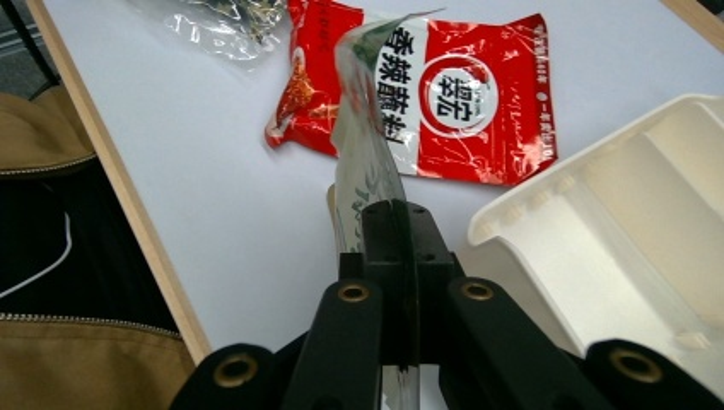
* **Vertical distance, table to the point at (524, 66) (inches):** 0.6
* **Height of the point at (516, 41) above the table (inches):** 0.7
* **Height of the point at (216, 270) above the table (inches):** 0.0
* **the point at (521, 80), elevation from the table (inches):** 0.6
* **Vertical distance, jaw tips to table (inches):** 5.4
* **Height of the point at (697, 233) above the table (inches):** 1.9
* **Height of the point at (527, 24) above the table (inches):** 0.9
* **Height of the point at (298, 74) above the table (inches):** 1.0
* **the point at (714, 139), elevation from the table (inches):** 2.1
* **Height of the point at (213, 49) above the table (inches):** 0.0
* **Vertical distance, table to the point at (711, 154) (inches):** 1.8
